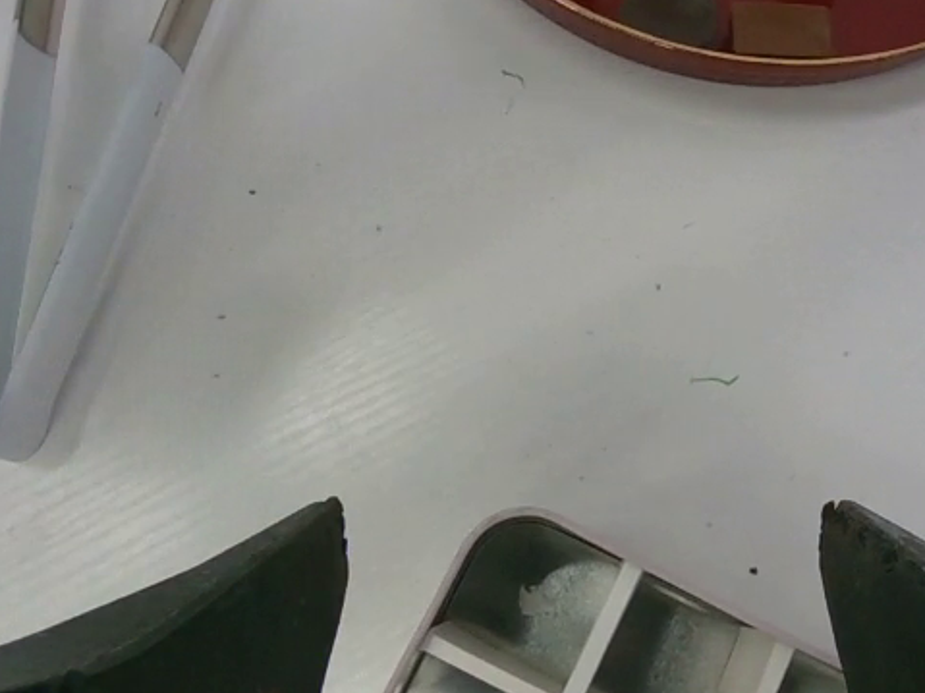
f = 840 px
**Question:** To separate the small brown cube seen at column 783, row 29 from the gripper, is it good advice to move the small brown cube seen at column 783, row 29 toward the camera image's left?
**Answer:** no

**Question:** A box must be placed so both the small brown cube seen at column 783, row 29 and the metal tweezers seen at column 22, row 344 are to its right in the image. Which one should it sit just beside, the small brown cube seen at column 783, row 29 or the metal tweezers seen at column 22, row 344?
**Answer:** the metal tweezers

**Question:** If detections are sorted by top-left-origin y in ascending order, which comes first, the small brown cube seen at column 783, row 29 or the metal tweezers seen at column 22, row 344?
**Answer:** the small brown cube

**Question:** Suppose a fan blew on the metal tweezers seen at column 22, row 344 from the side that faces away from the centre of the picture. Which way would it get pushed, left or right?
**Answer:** right

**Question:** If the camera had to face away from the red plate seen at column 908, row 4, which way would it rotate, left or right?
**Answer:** left

